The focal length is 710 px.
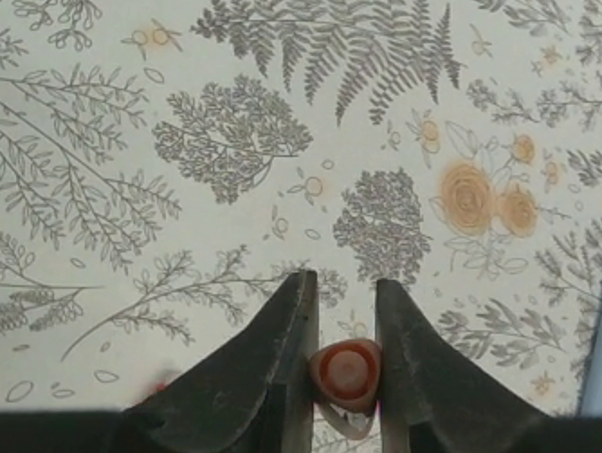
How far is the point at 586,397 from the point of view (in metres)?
0.410

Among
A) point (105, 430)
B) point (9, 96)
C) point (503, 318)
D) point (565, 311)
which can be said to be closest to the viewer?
point (105, 430)

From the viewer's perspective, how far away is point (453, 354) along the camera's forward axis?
0.098 metres

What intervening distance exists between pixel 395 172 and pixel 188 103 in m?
0.113

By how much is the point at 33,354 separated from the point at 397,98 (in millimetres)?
211

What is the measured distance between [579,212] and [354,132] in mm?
172

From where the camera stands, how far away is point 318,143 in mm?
338

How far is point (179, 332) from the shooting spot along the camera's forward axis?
0.294 meters

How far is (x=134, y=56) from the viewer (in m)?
0.296

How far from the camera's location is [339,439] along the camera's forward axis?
32.7 cm

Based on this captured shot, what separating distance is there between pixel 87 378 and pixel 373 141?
0.570 feet

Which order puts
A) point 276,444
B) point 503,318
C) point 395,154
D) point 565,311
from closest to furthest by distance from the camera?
point 276,444 → point 395,154 → point 503,318 → point 565,311

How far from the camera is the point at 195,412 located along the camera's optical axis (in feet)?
0.259

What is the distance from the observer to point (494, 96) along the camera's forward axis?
0.402 metres

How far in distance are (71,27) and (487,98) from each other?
0.752 feet

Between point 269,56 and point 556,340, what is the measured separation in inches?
9.17

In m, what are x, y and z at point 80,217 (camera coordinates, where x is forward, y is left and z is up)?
(0.279, 0.085, 0.004)

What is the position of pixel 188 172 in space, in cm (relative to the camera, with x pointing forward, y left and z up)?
(30.3, 4.7, 2.3)

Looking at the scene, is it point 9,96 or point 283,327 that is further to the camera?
point 9,96

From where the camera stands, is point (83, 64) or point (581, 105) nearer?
point (83, 64)

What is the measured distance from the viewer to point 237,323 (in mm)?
308

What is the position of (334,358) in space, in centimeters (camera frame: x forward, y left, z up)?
(11.5, -0.6, -2.1)
